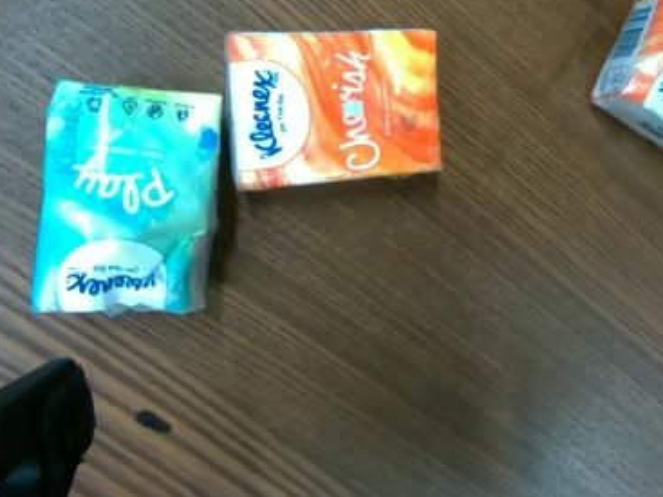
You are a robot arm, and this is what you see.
Question: Would a 10 centimeters gap between the fingers be wide enough for the orange pack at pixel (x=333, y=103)? True or false?
Answer: true

Question: Versus the teal packet, is the orange pack further right or further left in the image?
Answer: right

